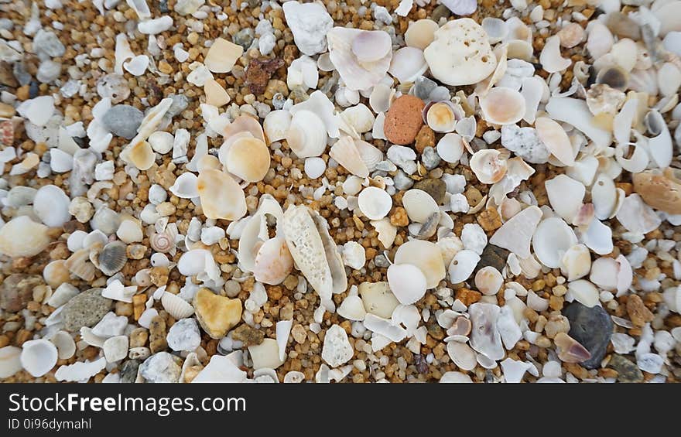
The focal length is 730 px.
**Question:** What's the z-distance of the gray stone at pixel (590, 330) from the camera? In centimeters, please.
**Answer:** Close to 30.8cm.

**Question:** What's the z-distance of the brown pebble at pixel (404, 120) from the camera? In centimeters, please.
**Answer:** Close to 32.6cm.

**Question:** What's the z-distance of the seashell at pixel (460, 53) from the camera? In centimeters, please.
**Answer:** Close to 32.8cm.

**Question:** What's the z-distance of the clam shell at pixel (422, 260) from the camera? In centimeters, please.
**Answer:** Close to 31.3cm.

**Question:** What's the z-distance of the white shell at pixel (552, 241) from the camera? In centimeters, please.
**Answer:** Close to 32.0cm.

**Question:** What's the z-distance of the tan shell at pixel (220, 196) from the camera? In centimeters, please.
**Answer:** Close to 32.0cm.

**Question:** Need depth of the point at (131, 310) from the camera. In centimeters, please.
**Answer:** It's 31.6cm away.

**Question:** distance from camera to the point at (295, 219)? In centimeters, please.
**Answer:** I'd estimate 31.0cm.

